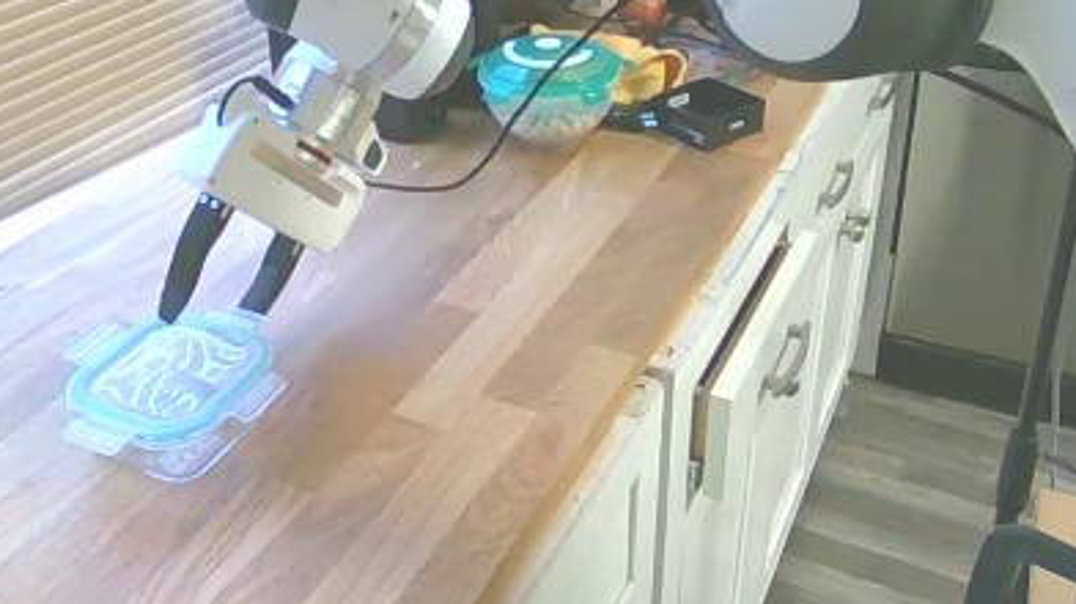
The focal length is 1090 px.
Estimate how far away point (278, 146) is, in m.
0.84
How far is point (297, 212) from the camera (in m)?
0.88
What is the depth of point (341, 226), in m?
0.94
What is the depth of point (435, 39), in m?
0.78
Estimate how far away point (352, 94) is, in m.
0.85
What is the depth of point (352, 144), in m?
0.87
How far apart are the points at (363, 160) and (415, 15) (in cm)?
17.8
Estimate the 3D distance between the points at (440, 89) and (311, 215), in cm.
17.5
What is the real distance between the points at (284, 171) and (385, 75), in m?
0.13
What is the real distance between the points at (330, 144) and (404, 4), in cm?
15.0
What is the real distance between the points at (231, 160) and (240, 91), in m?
0.05
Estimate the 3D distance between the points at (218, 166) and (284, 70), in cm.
11.0
